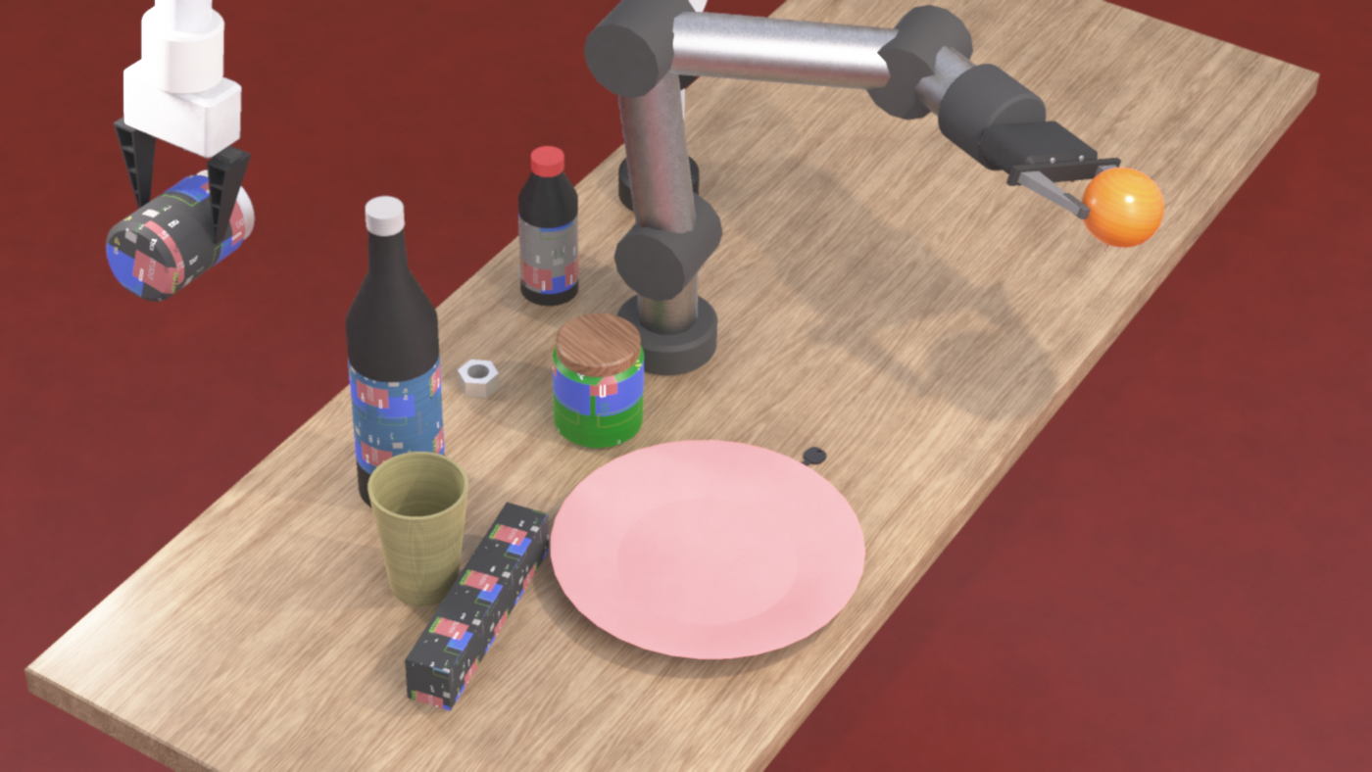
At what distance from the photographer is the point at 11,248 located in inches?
142.90

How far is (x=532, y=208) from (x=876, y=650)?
856 mm

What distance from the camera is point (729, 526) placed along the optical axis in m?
2.312

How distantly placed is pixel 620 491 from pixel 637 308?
0.707ft

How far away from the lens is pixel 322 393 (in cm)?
341.7

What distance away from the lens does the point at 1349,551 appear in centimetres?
323.7

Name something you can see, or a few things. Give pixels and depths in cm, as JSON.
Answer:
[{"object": "nut", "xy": [472, 381], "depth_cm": 243.0}]

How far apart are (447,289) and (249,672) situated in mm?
1450

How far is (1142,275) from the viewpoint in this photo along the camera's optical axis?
259.5 centimetres

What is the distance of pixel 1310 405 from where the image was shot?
135.39 inches

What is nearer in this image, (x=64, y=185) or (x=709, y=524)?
(x=709, y=524)

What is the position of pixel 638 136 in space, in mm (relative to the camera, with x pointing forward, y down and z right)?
(2328, -215, -41)

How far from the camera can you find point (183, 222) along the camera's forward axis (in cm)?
239.3

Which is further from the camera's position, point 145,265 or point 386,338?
point 145,265

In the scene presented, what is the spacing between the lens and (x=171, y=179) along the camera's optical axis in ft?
12.317

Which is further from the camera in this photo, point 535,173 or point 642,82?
point 535,173

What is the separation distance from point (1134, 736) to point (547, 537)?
3.241ft

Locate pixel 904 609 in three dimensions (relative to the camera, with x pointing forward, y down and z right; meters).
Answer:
(3.146, 0.261, 0.254)
